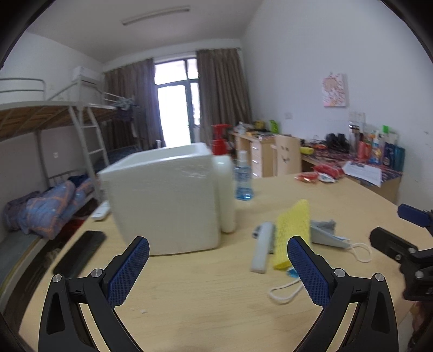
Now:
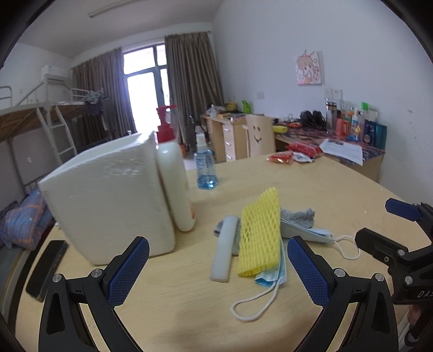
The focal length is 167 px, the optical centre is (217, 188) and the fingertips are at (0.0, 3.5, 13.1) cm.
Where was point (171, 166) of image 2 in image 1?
[226, 176]
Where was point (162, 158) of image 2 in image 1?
[218, 168]
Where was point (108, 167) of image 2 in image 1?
[178, 168]
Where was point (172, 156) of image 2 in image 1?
[227, 167]
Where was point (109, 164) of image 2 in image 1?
[180, 166]
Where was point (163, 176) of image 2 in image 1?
[218, 183]
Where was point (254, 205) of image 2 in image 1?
[288, 213]
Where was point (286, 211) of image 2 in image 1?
[312, 220]
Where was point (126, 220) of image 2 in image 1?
[183, 217]
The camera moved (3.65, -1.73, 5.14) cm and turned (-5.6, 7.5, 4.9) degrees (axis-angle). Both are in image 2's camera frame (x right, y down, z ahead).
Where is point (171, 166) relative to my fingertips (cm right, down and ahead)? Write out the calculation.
Match in image 1: (226, 176)
Lens distortion: small
Without the rotation = (226, 176) rotated by (5.6, -7.5, -4.9) degrees = (202, 160)
Shift in x = 202 - 171 = 31 px
Pixels from centre = 202 - 217 = -15 px
Depth = (focal length * move right - pixels from centre * move ahead) / shift = (167 * 3.65 - (-15) * 5.14) / 31 = (609.55 - (-77.1)) / 31 = 686.65 / 31 = 22.1 cm
Right of the camera ≈ -6.3 cm
Down from the camera ≈ -3.1 cm
From the fingertips = (right, down, depth) - fingertips = (-6.3, -3.1, 22.1) - (0.0, 3.5, 13.1) = (-6.3, -6.6, 9.0) cm
Between the fingers? no
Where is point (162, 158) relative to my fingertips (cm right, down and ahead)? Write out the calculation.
Match in image 1: (218, 168)
Lens distortion: too large to triangulate
Depth by eye ≈ 21.2 cm
Right of the camera ≈ -7.3 cm
Down from the camera ≈ -4.0 cm
From the fingertips = (right, down, depth) - fingertips = (-7.3, -4.0, 21.2) - (0.0, 3.5, 13.1) = (-7.3, -7.5, 8.1) cm
Between the fingers? no
